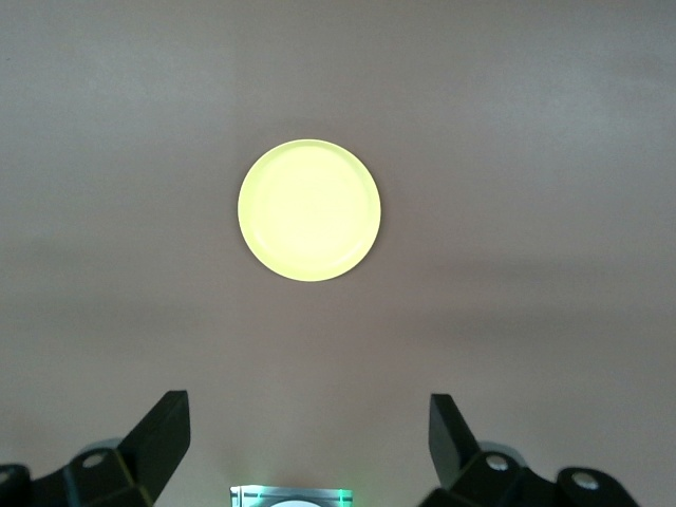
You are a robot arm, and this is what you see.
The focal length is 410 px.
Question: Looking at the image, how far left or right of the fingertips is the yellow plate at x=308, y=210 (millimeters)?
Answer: Something like 28 mm left.

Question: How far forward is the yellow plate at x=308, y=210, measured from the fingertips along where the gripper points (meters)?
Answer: About 0.393 m along the axis.

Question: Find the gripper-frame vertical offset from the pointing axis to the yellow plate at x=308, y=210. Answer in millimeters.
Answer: Go 74 mm up.

